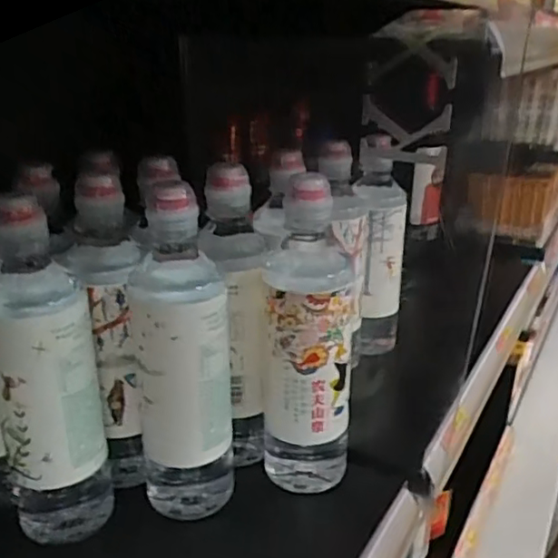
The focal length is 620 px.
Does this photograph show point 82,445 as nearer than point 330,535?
Yes

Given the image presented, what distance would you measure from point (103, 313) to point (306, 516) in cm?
20.7

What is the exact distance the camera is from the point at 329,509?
0.45 meters

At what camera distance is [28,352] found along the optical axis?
13.98 inches

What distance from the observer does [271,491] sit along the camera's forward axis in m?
0.46

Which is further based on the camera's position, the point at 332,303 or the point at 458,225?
the point at 458,225

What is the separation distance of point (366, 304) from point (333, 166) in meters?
0.15

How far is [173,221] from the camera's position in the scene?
37.1cm

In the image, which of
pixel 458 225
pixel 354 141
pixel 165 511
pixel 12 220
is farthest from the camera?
pixel 458 225

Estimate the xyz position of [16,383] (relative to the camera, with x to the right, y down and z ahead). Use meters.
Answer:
(-0.154, 0.061, 0.361)

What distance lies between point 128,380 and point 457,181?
0.62m

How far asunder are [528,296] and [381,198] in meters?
0.30

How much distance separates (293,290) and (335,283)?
0.090 ft

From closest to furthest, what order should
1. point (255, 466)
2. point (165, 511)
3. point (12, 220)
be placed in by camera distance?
point (12, 220)
point (165, 511)
point (255, 466)

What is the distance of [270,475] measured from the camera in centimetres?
46.6

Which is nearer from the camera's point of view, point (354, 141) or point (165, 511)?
point (165, 511)

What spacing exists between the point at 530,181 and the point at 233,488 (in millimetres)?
643

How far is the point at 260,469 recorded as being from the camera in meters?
0.47

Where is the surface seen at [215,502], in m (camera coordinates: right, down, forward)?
(-0.046, 0.161, 0.441)

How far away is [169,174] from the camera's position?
1.489 ft

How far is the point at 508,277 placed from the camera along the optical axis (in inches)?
35.34

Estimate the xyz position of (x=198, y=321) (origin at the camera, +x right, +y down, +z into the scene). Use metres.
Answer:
(-0.049, 0.026, 0.375)

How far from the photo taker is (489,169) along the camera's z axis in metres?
0.88
